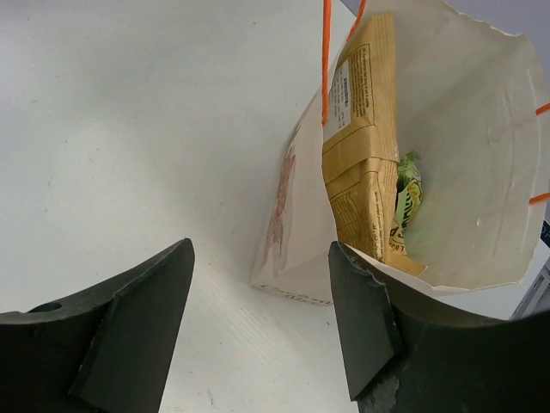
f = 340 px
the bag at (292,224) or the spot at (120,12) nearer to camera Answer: the bag at (292,224)
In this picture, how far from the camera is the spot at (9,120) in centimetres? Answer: 40.6 cm
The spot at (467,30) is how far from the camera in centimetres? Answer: 25.4 cm
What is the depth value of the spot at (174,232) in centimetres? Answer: 41.4 cm
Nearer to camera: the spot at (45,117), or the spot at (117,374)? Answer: the spot at (117,374)
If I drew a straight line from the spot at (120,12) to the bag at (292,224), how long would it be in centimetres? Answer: 44.9 cm
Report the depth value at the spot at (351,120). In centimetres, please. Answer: 25.0 cm
